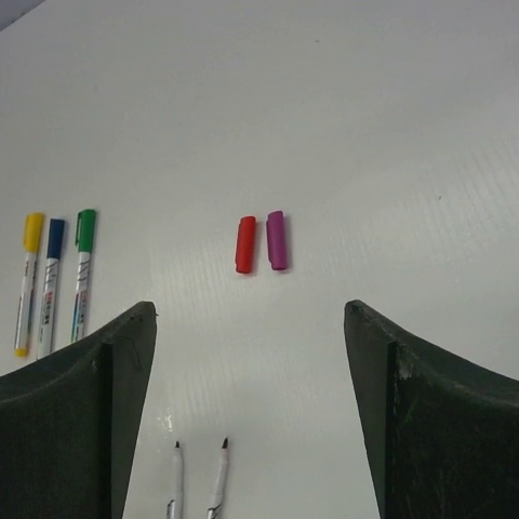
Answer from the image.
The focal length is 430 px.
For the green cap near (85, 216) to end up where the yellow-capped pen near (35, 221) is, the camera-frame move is 6 centimeters left, 0 centimeters down and 3 centimeters forward.
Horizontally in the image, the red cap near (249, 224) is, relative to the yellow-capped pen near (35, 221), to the right.
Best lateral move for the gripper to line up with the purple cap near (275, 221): right.
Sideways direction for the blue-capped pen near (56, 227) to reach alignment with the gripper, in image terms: right.
